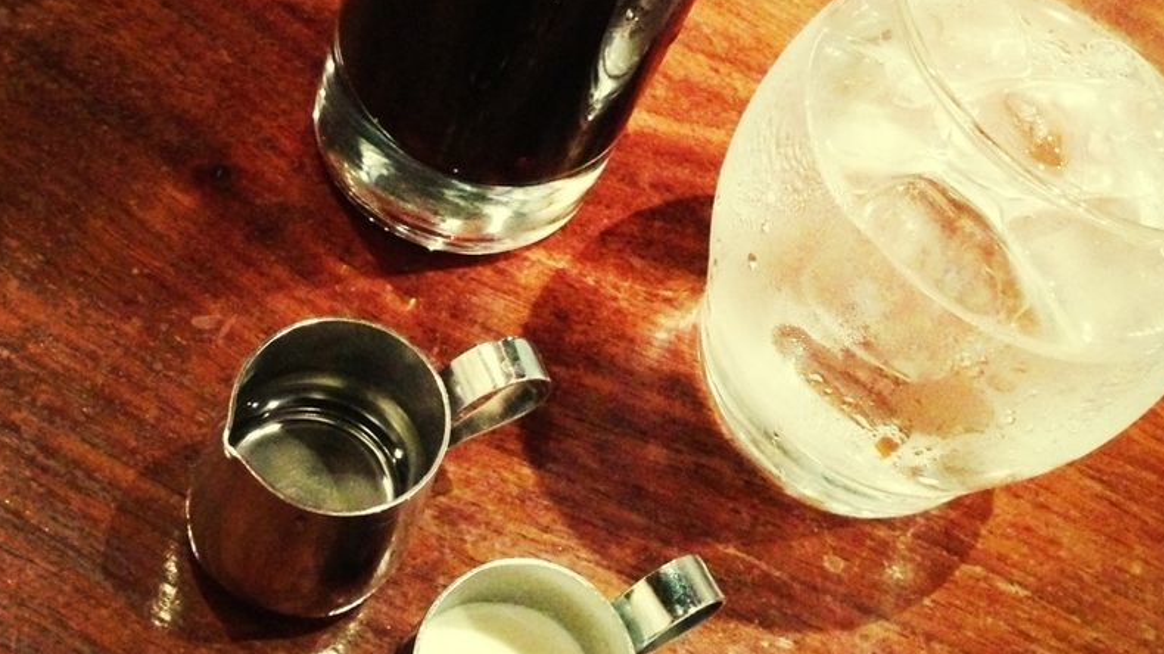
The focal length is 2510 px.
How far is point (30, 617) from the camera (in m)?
0.34
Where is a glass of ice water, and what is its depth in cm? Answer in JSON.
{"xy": [996, 195], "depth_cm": 33.6}
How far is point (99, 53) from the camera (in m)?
0.40
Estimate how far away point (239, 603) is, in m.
0.34
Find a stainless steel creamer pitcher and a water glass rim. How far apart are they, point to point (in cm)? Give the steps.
Stainless steel creamer pitcher: at (338, 457), depth ≈ 35.7 cm
Water glass rim: at (1027, 171), depth ≈ 32.9 cm
Offset across the image ≈ 10.3 cm
Depth offset = 35.7 - 32.9 = 2.8 cm
Straight-line distance = √(offset across the image² + depth offset²) = √(10.3² + 2.8²) = 10.7 cm
